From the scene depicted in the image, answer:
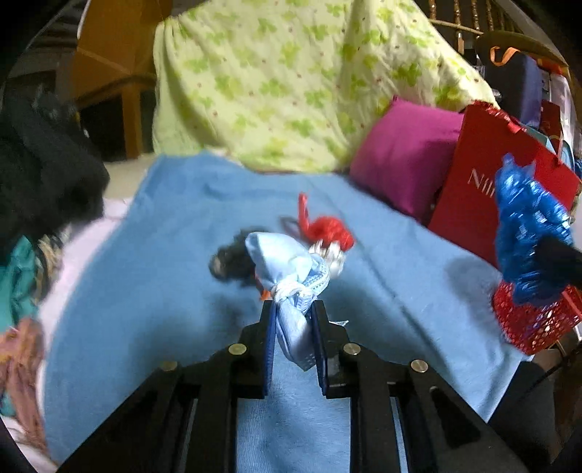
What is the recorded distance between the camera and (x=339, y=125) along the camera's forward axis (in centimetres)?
88.1

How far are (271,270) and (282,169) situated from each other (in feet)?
2.420

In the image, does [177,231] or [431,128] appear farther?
[431,128]

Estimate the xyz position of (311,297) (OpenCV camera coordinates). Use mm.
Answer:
(12, 28, 126)

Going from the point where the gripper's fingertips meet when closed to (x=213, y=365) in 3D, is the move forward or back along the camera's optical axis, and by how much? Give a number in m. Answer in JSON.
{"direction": "back", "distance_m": 0.061}

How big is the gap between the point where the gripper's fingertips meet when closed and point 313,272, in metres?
0.027

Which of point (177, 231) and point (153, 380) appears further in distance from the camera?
point (177, 231)

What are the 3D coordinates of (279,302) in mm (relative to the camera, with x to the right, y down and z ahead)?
(-6, 29, 119)

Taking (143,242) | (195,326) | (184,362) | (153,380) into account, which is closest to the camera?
(153,380)

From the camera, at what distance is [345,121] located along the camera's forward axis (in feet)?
2.799

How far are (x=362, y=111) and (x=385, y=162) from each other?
0.398 m

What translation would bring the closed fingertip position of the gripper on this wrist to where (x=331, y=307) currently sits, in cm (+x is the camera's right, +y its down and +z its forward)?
(5.3, 4.1, 14.8)

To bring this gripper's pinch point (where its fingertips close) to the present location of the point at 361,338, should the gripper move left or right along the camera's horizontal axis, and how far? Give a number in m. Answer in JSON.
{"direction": "right", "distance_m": 0.084}

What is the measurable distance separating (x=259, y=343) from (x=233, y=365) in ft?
0.055

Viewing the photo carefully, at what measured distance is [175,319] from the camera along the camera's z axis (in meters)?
0.246

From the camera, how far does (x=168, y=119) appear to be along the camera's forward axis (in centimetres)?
78.6

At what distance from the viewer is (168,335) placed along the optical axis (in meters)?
0.225

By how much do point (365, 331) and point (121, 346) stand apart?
0.995 ft

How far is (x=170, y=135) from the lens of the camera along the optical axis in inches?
32.69

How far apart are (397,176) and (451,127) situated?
8.80 inches

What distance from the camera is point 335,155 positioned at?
2.903 feet

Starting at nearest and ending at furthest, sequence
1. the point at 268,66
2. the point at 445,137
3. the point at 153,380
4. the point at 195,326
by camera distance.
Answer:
the point at 153,380
the point at 195,326
the point at 445,137
the point at 268,66

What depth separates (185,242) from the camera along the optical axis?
378 mm

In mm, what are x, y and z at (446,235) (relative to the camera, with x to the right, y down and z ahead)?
(375, -32, 439)

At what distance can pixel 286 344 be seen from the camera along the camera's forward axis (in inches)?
4.21

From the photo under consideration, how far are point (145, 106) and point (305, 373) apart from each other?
110.0 cm

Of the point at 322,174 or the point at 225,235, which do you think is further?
the point at 322,174
